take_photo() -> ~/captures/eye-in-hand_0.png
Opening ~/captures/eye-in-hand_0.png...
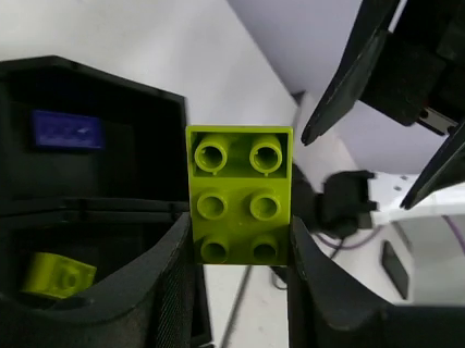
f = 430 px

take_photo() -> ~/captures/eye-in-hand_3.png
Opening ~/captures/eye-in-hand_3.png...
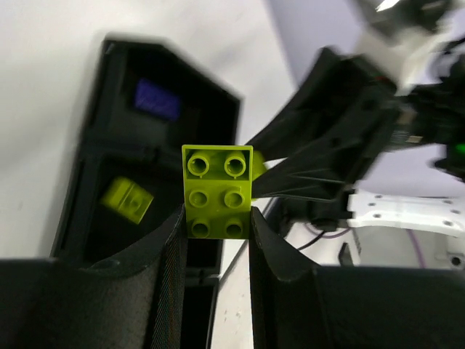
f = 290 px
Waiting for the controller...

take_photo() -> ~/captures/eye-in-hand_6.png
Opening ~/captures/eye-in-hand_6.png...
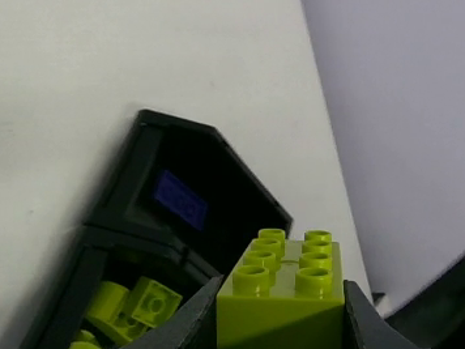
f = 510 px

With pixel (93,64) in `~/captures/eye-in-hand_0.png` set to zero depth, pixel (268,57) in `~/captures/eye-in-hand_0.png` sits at 13 inches.
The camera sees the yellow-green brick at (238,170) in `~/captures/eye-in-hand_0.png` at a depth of 5 inches.
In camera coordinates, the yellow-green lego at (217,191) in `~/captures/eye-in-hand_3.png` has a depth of 5 inches.
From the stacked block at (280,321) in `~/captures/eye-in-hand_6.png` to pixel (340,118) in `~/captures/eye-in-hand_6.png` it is 30 inches.
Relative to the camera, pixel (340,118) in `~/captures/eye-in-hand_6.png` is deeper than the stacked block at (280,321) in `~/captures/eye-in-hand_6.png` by 29 inches.
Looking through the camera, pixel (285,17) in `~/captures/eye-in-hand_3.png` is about 25 inches away.
